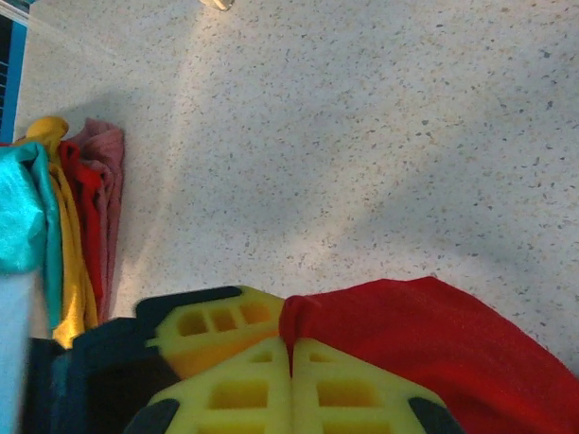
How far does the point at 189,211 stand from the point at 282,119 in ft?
0.416

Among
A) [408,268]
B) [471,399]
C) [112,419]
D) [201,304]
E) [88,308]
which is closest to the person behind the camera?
[112,419]

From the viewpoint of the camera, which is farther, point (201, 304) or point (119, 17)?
point (119, 17)

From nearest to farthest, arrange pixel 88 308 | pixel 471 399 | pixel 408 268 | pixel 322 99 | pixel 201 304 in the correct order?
pixel 201 304
pixel 471 399
pixel 408 268
pixel 322 99
pixel 88 308

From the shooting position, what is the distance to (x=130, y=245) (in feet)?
1.307

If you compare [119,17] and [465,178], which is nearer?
[465,178]

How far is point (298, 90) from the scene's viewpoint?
0.313 metres

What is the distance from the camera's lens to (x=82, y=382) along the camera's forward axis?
0.106m

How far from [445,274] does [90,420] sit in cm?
21.2

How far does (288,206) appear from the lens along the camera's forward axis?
0.306 m

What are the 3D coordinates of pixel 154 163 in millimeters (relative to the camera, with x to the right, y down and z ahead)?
(-143, -57, 393)

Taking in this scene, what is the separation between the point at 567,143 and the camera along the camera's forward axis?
0.710ft

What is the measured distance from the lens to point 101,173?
0.388 m

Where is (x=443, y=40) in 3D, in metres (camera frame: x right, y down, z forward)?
(0.107, -0.123, 0.258)

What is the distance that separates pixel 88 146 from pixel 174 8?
0.179 m

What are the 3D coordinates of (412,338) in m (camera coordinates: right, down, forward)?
(0.053, 0.052, 0.158)

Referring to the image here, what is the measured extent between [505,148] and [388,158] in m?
0.074

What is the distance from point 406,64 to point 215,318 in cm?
23.0

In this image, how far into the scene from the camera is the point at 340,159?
0.941ft

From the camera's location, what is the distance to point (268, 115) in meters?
0.326

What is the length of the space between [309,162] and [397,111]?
77 millimetres

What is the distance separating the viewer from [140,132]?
0.410 meters
